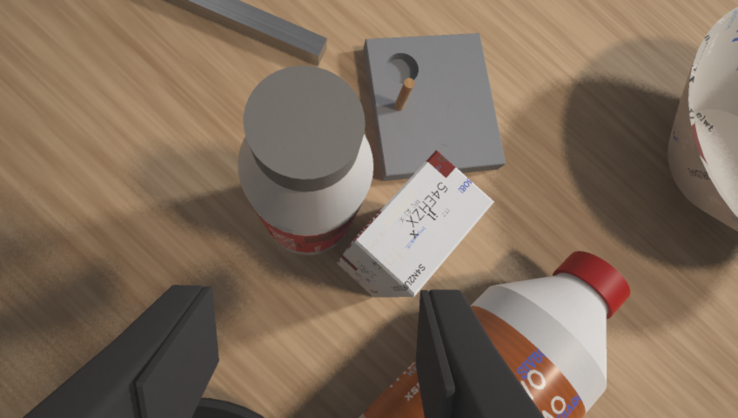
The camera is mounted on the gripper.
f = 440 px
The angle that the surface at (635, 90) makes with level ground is 0 degrees.
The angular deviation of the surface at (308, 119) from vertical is 90 degrees.
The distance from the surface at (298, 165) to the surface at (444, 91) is 15.0 cm.
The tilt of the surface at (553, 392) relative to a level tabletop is 6 degrees.
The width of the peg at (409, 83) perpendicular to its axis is 0.5 cm.
